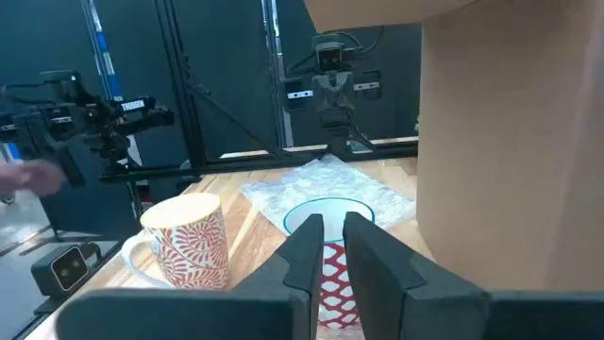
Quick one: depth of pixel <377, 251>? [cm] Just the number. 7.4
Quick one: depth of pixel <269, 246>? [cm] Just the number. 43.8
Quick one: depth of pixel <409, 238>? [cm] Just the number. 41.4
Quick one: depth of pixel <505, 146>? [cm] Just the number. 19.9
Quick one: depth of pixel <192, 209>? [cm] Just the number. 33.9
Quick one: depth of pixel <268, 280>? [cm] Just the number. 6.0
